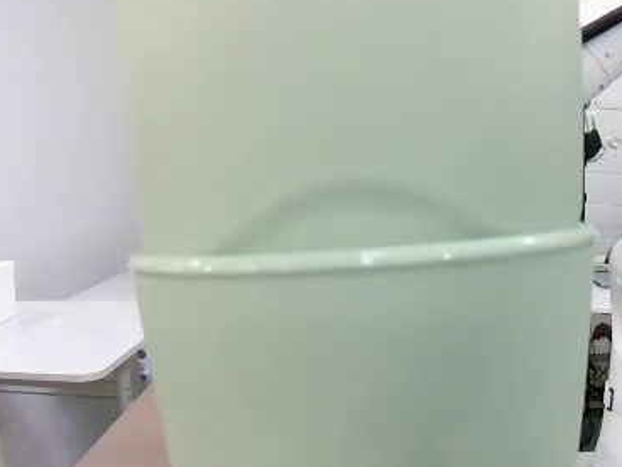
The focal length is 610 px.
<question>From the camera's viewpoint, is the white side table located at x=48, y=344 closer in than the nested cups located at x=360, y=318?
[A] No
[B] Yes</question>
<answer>[A] No</answer>
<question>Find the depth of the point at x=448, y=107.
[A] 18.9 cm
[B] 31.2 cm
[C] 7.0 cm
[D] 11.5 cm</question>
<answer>[C] 7.0 cm</answer>
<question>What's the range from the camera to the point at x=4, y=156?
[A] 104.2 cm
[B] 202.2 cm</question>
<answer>[B] 202.2 cm</answer>
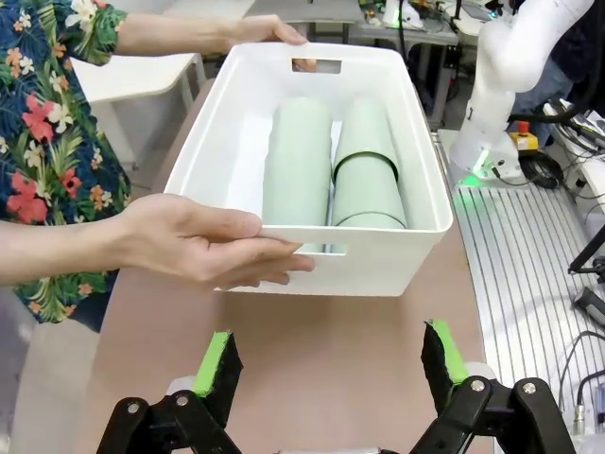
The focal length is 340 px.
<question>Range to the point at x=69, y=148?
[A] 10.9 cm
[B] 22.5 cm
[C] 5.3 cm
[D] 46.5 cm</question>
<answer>[D] 46.5 cm</answer>
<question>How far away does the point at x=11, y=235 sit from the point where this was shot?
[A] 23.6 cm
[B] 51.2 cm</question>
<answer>[A] 23.6 cm</answer>
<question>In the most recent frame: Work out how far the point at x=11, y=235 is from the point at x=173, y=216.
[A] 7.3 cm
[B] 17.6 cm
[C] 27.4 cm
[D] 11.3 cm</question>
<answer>[B] 17.6 cm</answer>
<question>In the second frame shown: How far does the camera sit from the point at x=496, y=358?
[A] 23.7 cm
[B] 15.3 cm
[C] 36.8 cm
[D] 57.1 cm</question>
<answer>[D] 57.1 cm</answer>
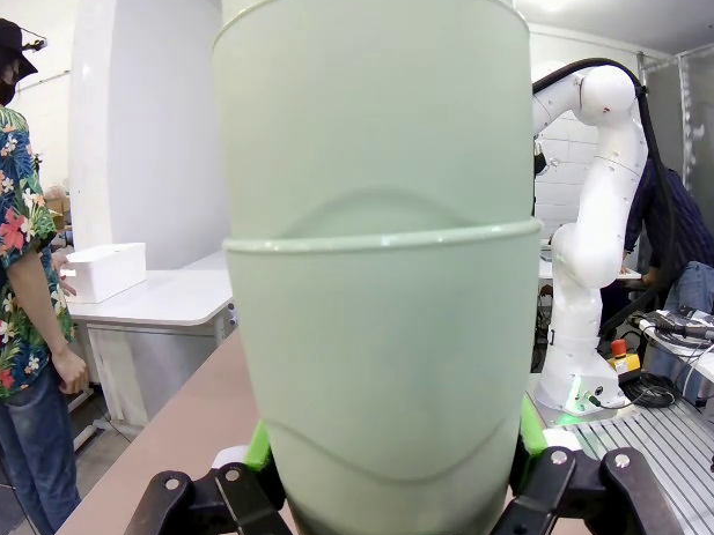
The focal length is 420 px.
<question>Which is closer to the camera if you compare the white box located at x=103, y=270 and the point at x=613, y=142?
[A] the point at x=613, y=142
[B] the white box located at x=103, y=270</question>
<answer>[A] the point at x=613, y=142</answer>
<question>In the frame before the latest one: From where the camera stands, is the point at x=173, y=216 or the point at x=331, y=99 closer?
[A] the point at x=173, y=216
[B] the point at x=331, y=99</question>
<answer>[A] the point at x=173, y=216</answer>
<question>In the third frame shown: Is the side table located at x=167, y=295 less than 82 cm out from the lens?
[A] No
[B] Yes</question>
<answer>[A] No</answer>
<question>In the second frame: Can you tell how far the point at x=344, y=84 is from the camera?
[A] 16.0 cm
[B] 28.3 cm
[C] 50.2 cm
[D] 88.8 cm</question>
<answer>[C] 50.2 cm</answer>
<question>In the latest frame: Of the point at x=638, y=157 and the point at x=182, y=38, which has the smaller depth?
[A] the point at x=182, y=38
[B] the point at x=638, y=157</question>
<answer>[B] the point at x=638, y=157</answer>
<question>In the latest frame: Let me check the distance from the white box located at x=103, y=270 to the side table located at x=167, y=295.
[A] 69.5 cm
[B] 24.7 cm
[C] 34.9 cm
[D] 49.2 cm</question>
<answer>[B] 24.7 cm</answer>
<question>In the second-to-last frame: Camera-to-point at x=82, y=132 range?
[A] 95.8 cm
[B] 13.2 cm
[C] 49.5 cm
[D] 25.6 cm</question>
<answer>[C] 49.5 cm</answer>
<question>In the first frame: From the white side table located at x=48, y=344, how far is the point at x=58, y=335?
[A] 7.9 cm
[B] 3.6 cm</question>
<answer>[A] 7.9 cm</answer>
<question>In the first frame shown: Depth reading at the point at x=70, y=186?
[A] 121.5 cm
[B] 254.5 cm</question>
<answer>[B] 254.5 cm</answer>
